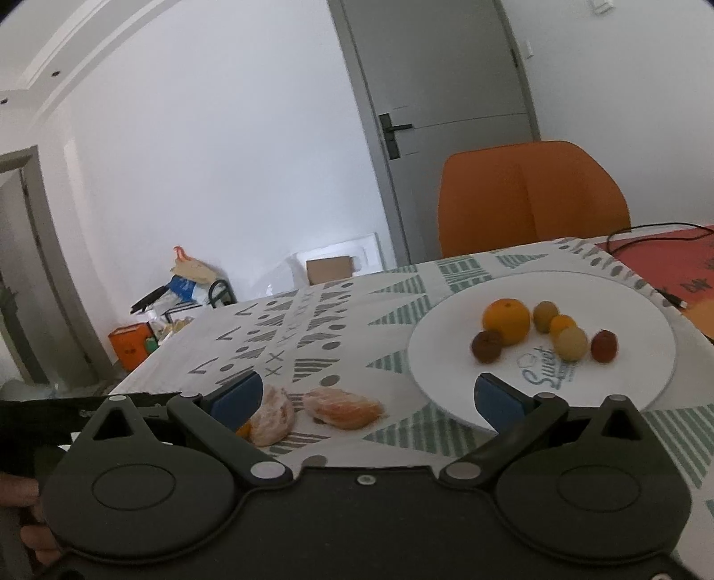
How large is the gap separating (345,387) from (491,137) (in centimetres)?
162.3

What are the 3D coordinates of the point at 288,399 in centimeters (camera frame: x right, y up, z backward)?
(-6.5, -8.7, -26.2)

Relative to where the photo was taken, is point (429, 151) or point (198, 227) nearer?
point (429, 151)

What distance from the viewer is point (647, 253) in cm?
35.9

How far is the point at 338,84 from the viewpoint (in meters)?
1.459

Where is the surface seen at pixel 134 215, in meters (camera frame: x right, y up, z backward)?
(-1.597, 0.547, -1.839)

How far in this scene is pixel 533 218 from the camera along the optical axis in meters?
0.713

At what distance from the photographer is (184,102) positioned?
1.538m

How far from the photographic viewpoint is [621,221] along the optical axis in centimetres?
59.0

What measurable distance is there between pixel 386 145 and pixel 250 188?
0.785 meters

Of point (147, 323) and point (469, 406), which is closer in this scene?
point (469, 406)

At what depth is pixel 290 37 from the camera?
1.358m

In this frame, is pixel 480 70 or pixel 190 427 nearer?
pixel 190 427

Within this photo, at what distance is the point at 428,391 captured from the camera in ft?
0.655

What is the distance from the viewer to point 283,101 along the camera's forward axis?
151.8 cm

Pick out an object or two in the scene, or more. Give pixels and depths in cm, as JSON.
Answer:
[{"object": "round white plate", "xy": [625, 312], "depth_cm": 21.7}]

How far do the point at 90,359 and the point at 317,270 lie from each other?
2246mm

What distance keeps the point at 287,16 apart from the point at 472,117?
1158mm
